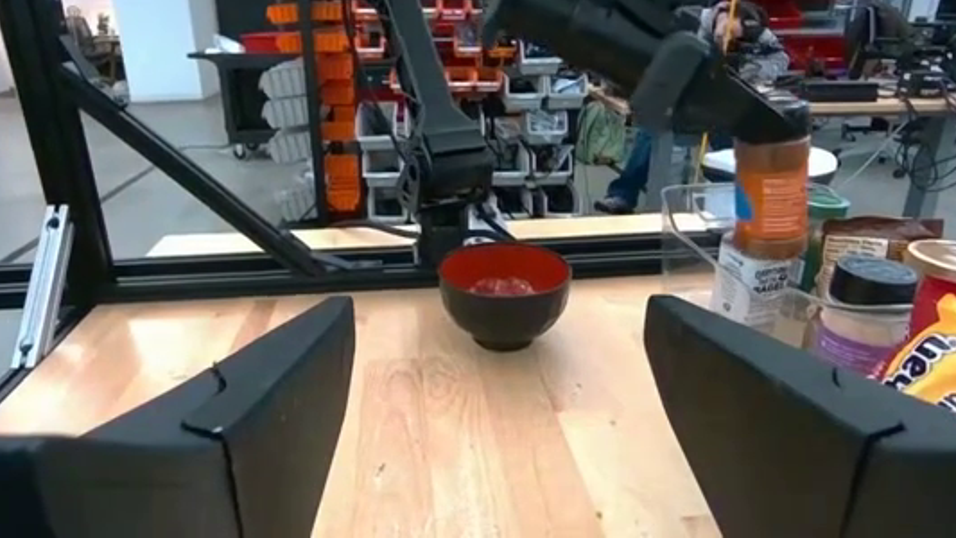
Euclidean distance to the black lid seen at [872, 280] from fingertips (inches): 14
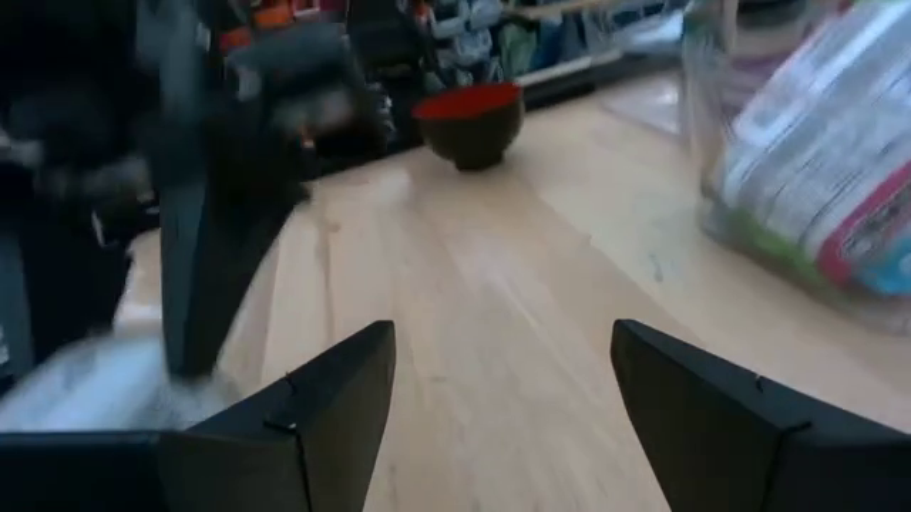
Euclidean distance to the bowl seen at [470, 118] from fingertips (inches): 14
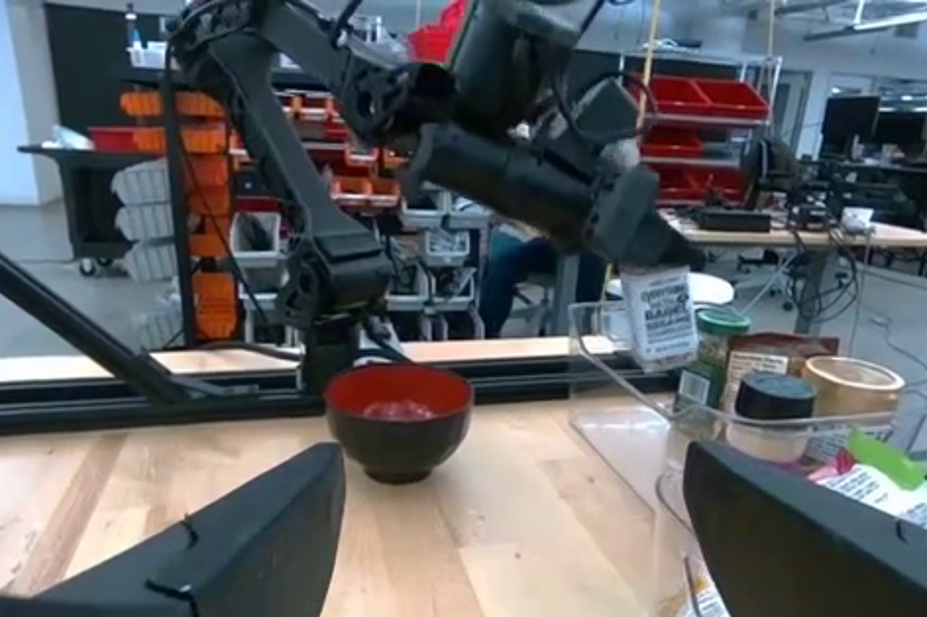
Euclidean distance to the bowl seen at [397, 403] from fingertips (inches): 17
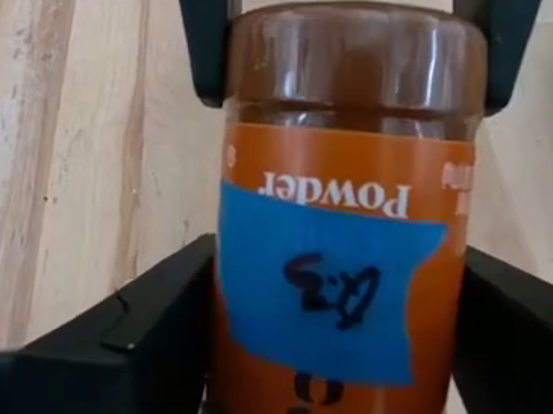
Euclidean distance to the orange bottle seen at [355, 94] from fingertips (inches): 2
